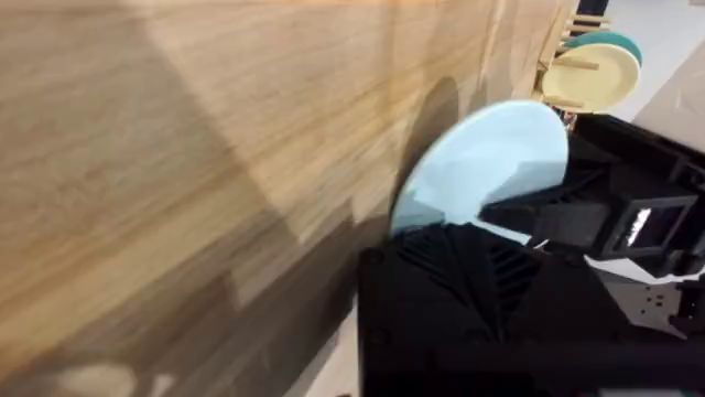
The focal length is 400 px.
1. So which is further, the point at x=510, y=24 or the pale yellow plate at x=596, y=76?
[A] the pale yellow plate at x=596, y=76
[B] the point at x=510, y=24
[A] the pale yellow plate at x=596, y=76
